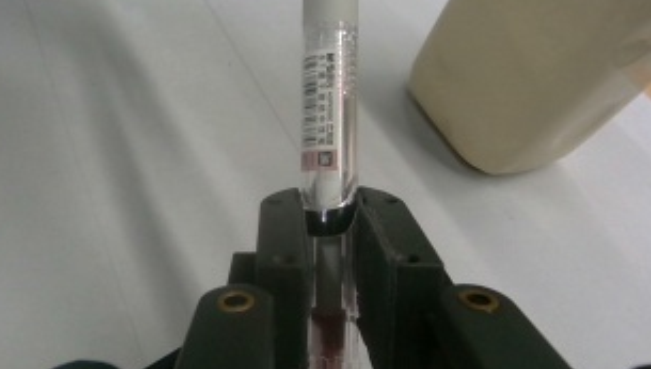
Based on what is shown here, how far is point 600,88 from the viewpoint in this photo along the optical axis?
0.194m

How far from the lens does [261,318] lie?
66mm

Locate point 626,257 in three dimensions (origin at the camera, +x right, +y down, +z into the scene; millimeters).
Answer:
(150, 37, 242)

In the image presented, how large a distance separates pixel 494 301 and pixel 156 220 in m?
0.129

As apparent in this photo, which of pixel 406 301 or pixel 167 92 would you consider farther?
pixel 167 92

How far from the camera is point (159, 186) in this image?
0.175m

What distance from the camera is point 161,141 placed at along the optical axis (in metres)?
0.189

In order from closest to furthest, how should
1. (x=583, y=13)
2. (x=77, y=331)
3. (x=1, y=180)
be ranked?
(x=77, y=331) < (x=1, y=180) < (x=583, y=13)

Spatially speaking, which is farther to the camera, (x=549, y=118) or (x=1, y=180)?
(x=549, y=118)

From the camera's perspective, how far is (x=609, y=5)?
170 millimetres

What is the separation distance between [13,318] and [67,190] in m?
0.049

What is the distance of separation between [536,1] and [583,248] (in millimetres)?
121

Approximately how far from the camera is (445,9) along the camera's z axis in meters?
0.229

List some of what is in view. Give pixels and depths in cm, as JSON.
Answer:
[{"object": "capped pen", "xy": [327, 75], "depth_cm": 8.8}]

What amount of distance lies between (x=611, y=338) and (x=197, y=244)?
0.588 feet

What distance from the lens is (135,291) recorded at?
0.147 m

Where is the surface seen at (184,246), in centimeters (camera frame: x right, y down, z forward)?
(-5.1, 2.2, 16.3)

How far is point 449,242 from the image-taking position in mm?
208
